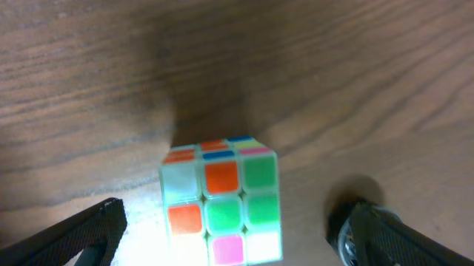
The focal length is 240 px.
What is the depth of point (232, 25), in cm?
16.2
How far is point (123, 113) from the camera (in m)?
0.157
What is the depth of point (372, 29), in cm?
17.7
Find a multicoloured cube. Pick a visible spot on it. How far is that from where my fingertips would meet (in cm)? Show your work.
Where the fingertips would meet: at (234, 220), depth ≈ 9.5 cm
Multicoloured cube: at (219, 173), depth ≈ 11.2 cm
Ahead = object depth − fingertip depth = 11.2 − 9.5 = 1.7 cm
Right of the fingertips ≈ -0.7 cm
Down from the fingertips ≈ -1.6 cm
Distance = √(ahead² + right² + down²) = √(1.7² + (-0.7)² + (-1.6)²) = 2.4 cm
